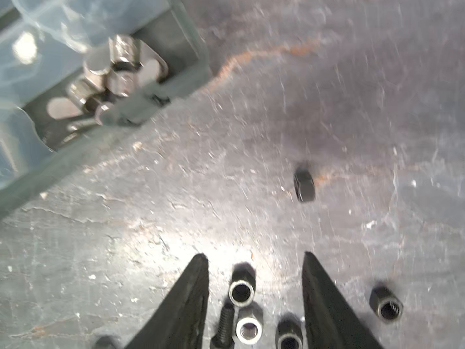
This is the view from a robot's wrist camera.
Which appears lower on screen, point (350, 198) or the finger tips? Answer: The finger tips
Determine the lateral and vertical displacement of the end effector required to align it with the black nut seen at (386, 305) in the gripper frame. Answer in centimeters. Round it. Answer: 11cm right, 10cm down
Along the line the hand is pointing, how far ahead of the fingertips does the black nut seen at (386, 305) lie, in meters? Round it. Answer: 0.04m
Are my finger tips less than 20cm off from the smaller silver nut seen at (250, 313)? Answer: Yes
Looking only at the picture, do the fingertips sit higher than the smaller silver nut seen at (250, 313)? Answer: Yes
